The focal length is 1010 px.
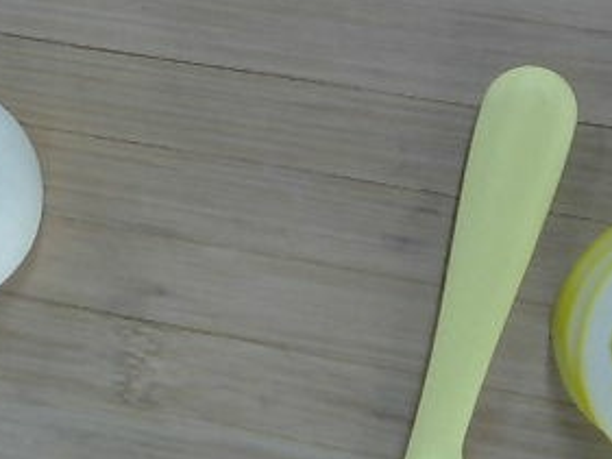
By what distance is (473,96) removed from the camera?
24.7 centimetres

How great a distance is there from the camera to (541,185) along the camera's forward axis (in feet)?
0.787

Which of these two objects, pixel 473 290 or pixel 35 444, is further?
pixel 35 444

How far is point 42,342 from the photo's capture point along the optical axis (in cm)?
26.4

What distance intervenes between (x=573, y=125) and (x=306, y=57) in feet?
0.218

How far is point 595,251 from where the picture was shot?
23.9 centimetres

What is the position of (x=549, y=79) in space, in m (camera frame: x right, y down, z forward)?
(0.057, -0.035, 0.238)

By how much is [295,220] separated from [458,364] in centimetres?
5.2

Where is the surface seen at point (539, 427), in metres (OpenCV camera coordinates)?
(0.056, 0.048, 0.252)

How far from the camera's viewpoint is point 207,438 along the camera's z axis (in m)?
0.262

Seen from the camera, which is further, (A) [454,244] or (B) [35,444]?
(B) [35,444]

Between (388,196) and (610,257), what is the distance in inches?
2.10

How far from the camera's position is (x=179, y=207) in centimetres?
25.7

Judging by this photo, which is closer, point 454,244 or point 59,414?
point 454,244

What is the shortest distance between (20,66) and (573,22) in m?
0.140

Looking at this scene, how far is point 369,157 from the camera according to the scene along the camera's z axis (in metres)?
0.251

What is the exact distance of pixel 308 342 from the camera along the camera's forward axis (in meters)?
0.257

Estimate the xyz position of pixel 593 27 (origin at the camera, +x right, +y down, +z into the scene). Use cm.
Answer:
(6.9, -4.9, 24.2)

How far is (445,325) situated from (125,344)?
0.269ft

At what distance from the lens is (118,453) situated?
0.265 meters
